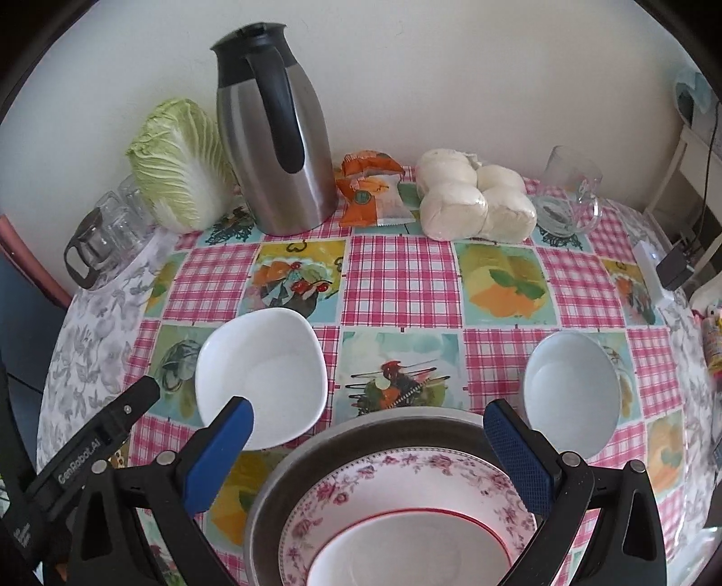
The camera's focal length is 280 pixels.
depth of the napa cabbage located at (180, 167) 254 mm
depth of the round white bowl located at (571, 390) 199 mm
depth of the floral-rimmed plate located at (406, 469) 172 mm
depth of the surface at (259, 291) 304 mm
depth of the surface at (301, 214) 327 mm
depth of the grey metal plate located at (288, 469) 161 mm
